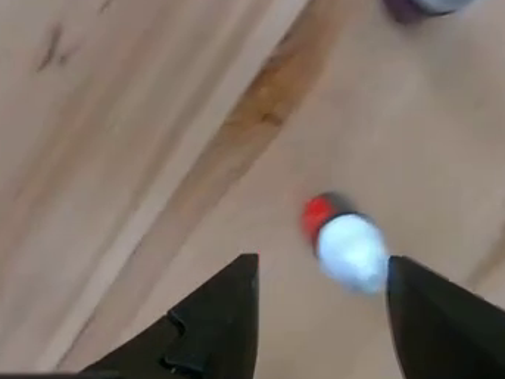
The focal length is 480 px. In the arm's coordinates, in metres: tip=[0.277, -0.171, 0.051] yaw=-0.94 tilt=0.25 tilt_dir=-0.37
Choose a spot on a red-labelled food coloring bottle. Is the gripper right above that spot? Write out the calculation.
Red-labelled food coloring bottle: pixel (343, 242)
Going straight down, the gripper lands at: (311, 254)
Error right in the image ≈ 0.007 m
Error up in the image ≈ 0.004 m
Image right, in the arm's axes = (cos(yaw), sin(yaw)) = (cos(-0.94), sin(-0.94)) = (0.590, -0.808)
Image up, in the arm's axes = (-sin(yaw), cos(yaw)) = (0.808, 0.590)
Move = error right * image right + error up * image up = 0.007 * (0.590, -0.808) + 0.004 * (0.808, 0.590) = (0.007, -0.003) m
New position = tip + move = (0.277, -0.171) + (0.007, -0.003) = (0.284, -0.174) m
Distance to move = sqrt(0.007^2 + (-0.003)^2) = 0.008 m
Lined up (within 0.02 m)? 0.008 < 0.02, so yes
